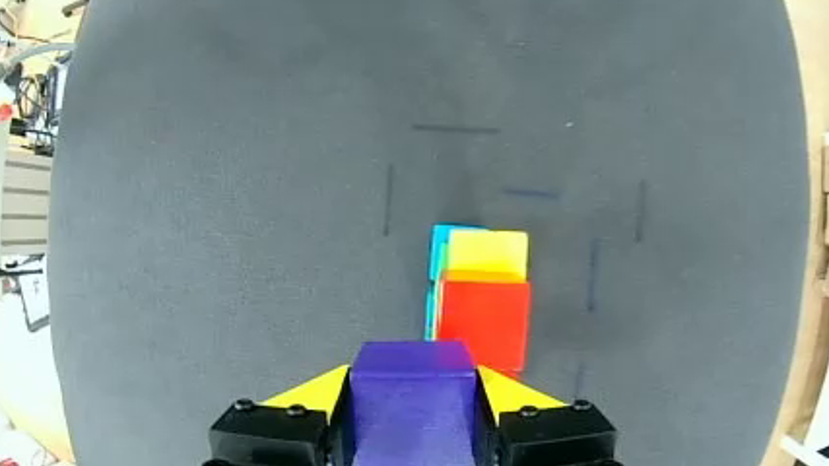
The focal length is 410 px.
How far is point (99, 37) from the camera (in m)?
0.264
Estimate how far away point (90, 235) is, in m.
0.262
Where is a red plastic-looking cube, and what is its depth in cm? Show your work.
Pixel: (482, 313)
Endpoints: (440, 321), (527, 328)
Apparent size = √((527 − 440)² + (328 − 321)²) = 87 px
True size ≈ 3.0 cm
Depth = focal length × true size ÷ apparent size = 410 × 3.0 ÷ 87 = 14.1 cm
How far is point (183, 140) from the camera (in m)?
0.255
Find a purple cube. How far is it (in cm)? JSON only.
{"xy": [412, 387], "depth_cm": 9.9}
